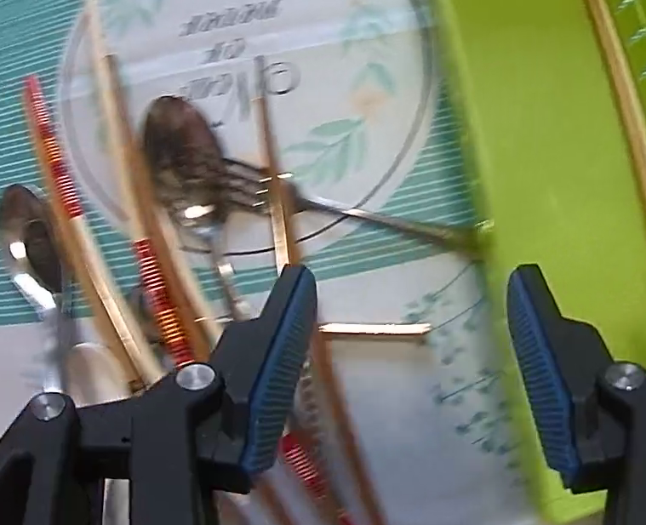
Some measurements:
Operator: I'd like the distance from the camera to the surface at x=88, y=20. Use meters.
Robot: 0.25 m
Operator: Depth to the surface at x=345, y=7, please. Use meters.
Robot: 0.24 m
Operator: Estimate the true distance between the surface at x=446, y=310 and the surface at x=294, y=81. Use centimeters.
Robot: 13 cm
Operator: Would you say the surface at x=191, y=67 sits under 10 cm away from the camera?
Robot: no
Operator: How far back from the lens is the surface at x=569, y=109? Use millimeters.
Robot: 232 mm
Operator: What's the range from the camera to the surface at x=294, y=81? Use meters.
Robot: 0.24 m
